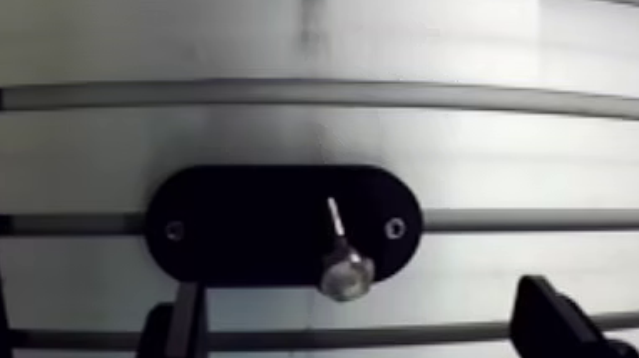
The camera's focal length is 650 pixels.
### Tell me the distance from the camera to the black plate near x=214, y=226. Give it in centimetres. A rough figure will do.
23

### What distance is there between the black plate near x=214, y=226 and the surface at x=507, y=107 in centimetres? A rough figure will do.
13

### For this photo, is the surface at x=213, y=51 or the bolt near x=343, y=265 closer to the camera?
bolt near x=343, y=265

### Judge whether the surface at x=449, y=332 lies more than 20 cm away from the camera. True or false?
true

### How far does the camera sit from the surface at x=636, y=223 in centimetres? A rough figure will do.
28

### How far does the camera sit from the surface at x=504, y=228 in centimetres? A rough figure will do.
26

